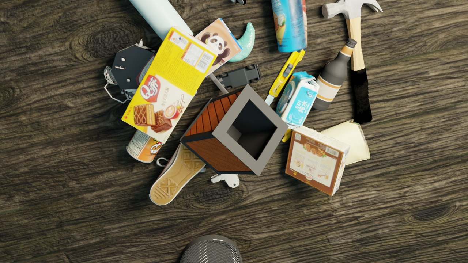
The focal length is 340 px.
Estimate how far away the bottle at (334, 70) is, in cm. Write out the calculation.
Edges: (354, 39), (313, 108)
True size ≈ 19.4 cm
Size in pixels = √((354 − 313)² + (108 − 39)²) = 80 px
Depth = focal length × true size ÷ size in pixels = 340 × 19.4 ÷ 80 = 82.4 cm
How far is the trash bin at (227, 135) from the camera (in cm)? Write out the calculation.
Edges: (260, 97), (205, 163)
True size ≈ 20.0 cm
Size in pixels = √((260 − 205)² + (163 − 97)²) = 86 px
Depth = focal length × true size ÷ size in pixels = 340 × 20.0 ÷ 86 = 79.1 cm
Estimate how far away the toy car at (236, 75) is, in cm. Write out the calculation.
Edges: (219, 81), (259, 69)
True size ≈ 10.2 cm
Size in pixels = √((259 − 219)² + (81 − 69)²) = 42 px
Depth = focal length × true size ÷ size in pixels = 340 × 10.2 ÷ 42 = 82.6 cm
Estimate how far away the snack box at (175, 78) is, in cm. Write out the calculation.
Edges: (196, 38), (143, 132)
True size ≈ 23.3 cm
Size in pixels = √((196 − 143)² + (132 − 38)²) = 108 px
Depth = focal length × true size ÷ size in pixels = 340 × 23.3 ÷ 108 = 73.4 cm
